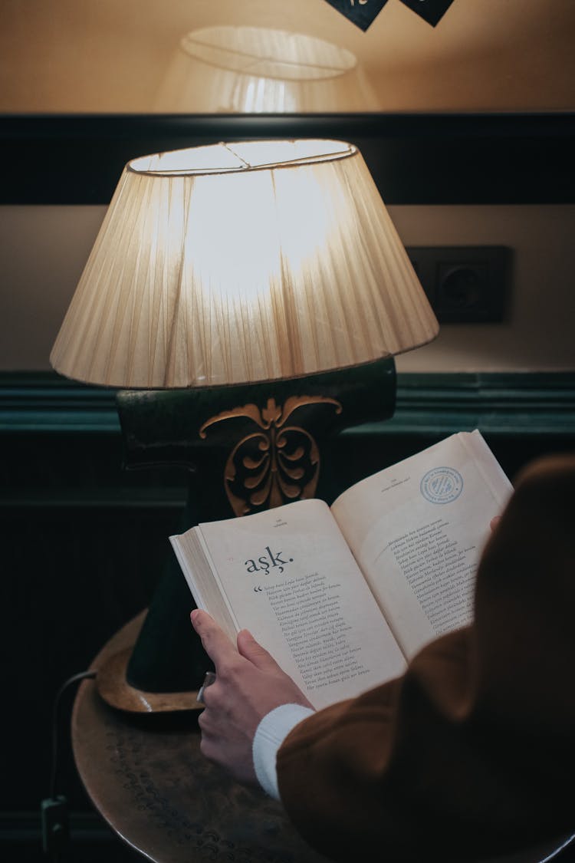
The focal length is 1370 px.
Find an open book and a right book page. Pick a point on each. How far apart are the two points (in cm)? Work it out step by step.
Open book: pixel (353, 568), depth ≈ 113.3 cm
Right book page: pixel (424, 534), depth ≈ 114.1 cm
Difference in the image plane ≈ 6.5 cm
Depth difference = 114.1 - 113.3 = 0.8 cm
Distance = √(difference in the image plane² + depth difference²) = √(6.5² + 0.8²) = 6.5 cm
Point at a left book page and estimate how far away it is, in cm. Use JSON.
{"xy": [294, 596], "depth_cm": 110.3}
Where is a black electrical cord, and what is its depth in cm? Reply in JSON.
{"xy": [55, 723], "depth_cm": 136.7}
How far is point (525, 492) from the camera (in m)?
0.843
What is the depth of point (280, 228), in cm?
110.0
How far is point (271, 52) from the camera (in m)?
1.353
